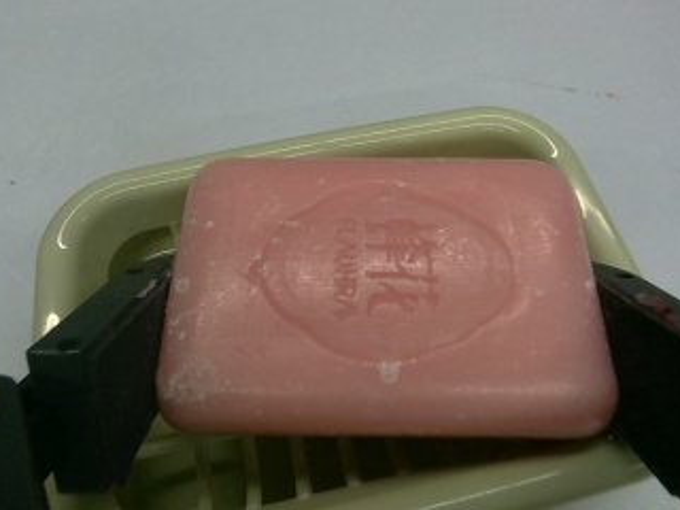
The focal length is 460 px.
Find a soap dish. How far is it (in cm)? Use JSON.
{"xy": [113, 226], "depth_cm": 10.4}
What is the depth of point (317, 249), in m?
0.075
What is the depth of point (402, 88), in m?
0.157
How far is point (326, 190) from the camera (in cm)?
8.0
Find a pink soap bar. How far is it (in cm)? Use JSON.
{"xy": [385, 309], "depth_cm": 7.0}
